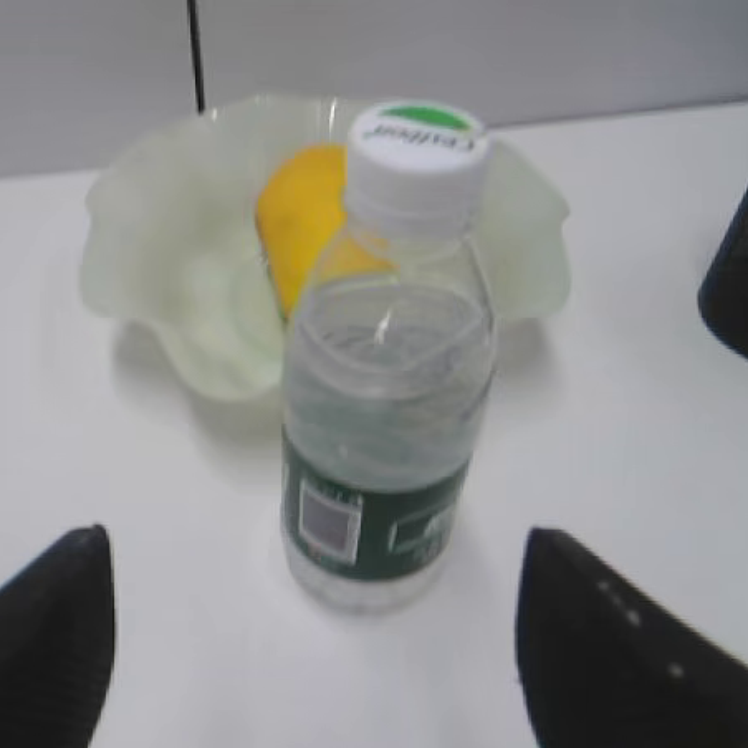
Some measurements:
[request] Disregarding distance from the camera, which is smaller: the white cap at pixel column 417, row 156 or the bottle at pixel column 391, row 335?
[reply] The white cap
[request] For moving the bottle to the white cap at pixel column 417, row 156, state the direction in the image: up or down.
[reply] Up
